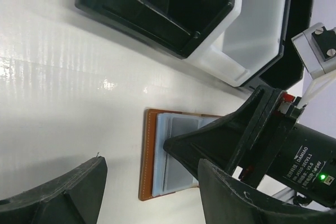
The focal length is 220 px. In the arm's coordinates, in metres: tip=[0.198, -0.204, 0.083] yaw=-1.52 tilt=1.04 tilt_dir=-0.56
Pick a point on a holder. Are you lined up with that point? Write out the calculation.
Holder: at (148, 158)
Where the gripper would land if lowered vertically: (96, 147)
Gap right in the image: about 0.060 m
Gap up in the image: about -0.018 m
Image right, in the arm's axes = (cos(yaw), sin(yaw)) = (cos(-1.52), sin(-1.52)) = (0.051, -0.999)
Image up, in the arm's axes = (-sin(yaw), cos(yaw)) = (0.999, 0.051)
Move = gap right * image right + gap up * image up = 0.060 * (0.051, -0.999) + (-0.018) * (0.999, 0.051) = (-0.015, -0.061) m
Target = tip + move = (0.198, -0.204) + (-0.015, -0.061) = (0.183, -0.265) m
Length of the move = sqrt((-0.015)^2 + (-0.061)^2) = 0.063 m
Lined up (within 0.02 m)? 0.063 >= 0.02, so no
